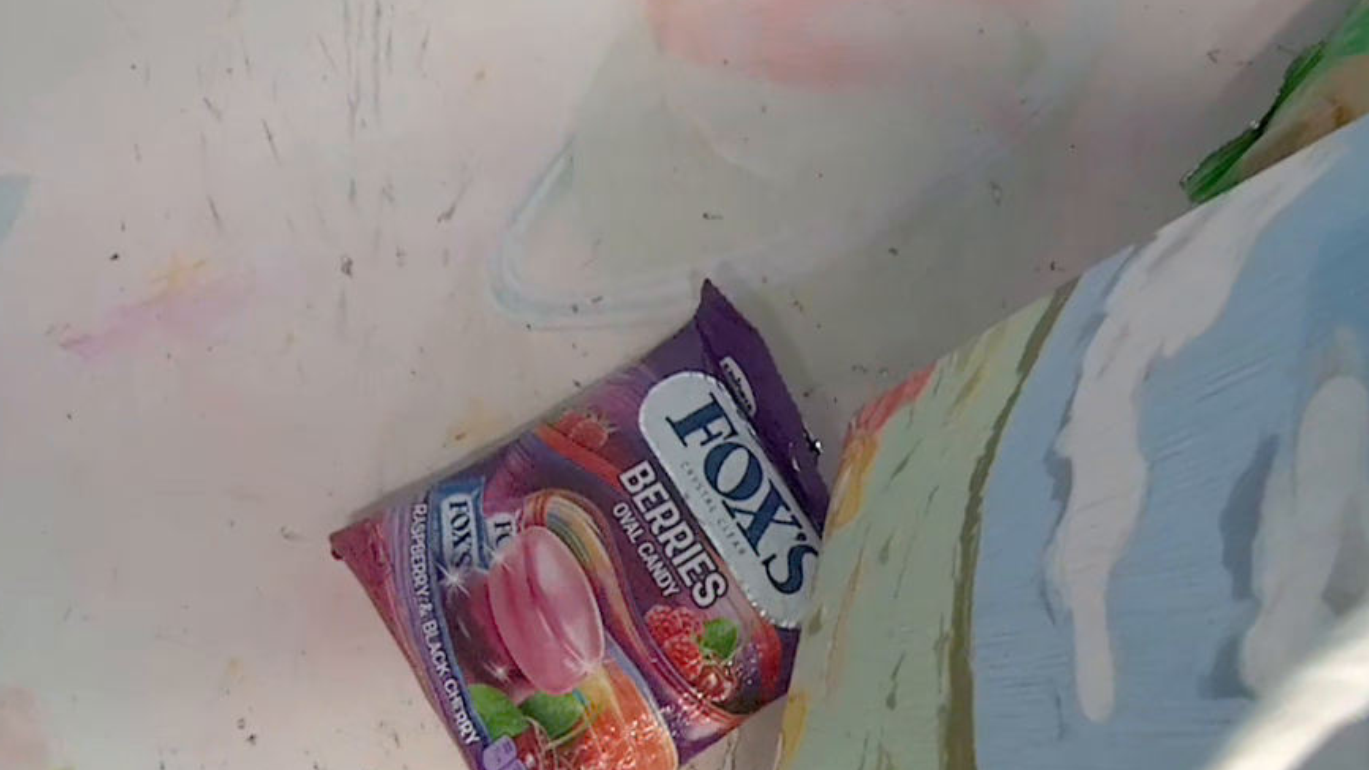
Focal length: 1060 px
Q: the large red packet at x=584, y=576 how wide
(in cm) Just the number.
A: 14.4
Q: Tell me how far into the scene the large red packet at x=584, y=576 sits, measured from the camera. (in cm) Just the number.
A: 34.3
